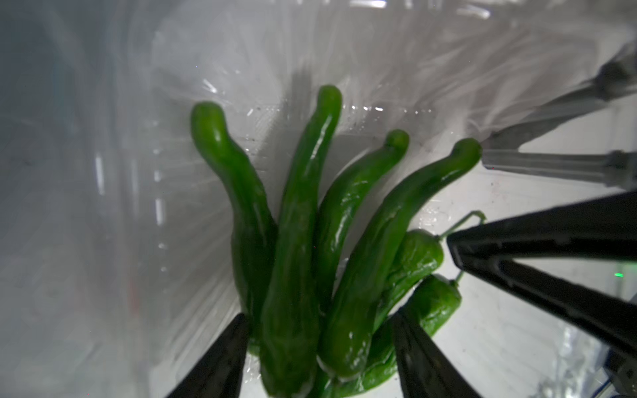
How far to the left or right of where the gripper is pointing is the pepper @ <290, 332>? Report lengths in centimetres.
left: 0.9 cm
